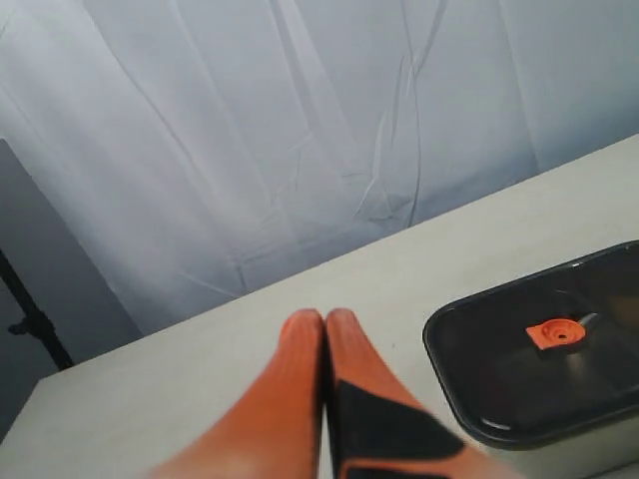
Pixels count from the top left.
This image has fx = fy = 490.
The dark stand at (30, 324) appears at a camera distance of 773 mm.
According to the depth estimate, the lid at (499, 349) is 368 mm from the camera.
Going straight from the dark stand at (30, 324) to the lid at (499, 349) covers 713 mm.
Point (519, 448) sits 298 mm from the camera.
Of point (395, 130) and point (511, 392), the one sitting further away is point (395, 130).
